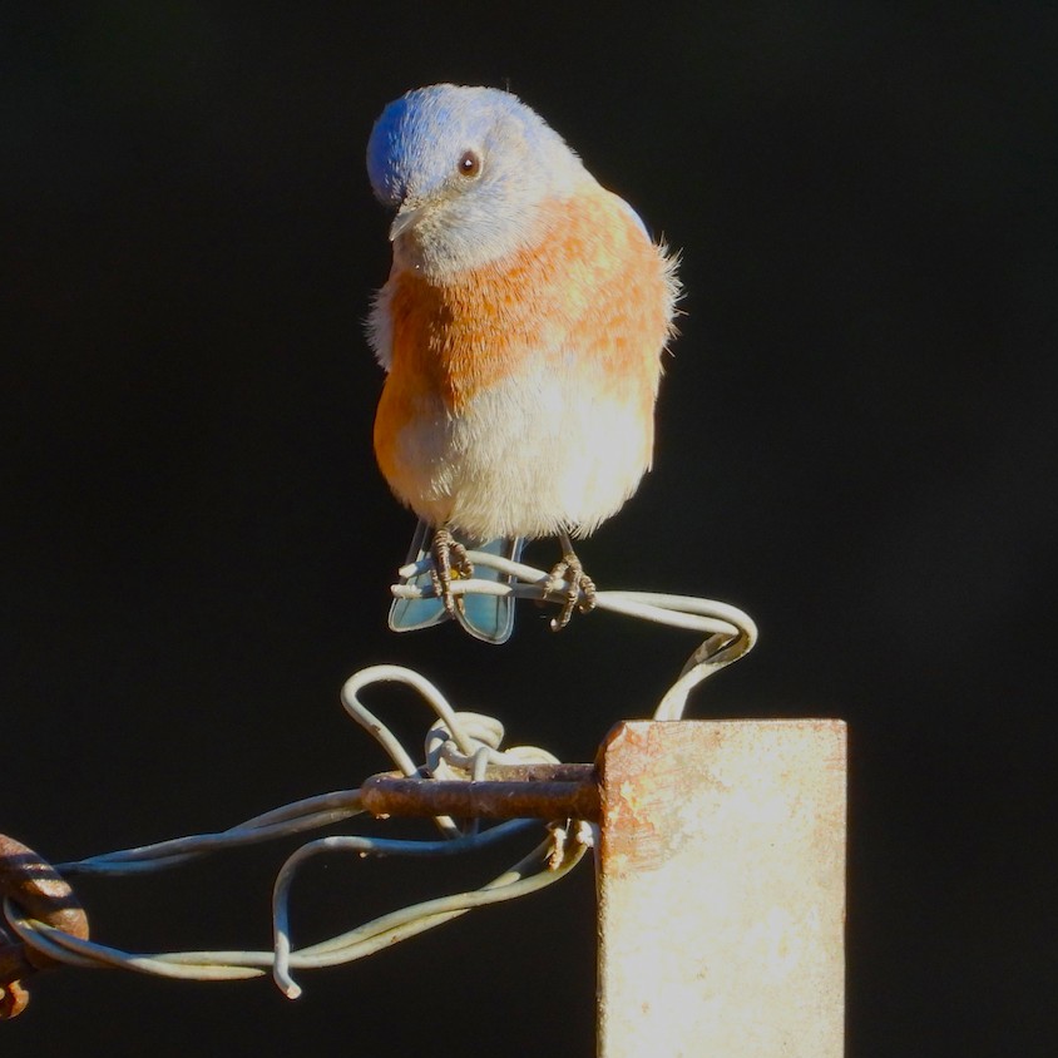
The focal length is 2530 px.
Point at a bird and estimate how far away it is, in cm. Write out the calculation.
Location: (507, 346)
Edges: (493, 89), (507, 636)
Size in the image = √((507 - 493)² + (636 - 89)²) = 547 px
Actual size ≈ 11.8 cm
Distance = focal length × actual size / size in the image = 2530 × 11.8 / 547 = 54.6 cm
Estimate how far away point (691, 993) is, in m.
0.321
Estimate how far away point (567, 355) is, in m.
0.540
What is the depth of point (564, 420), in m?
0.540
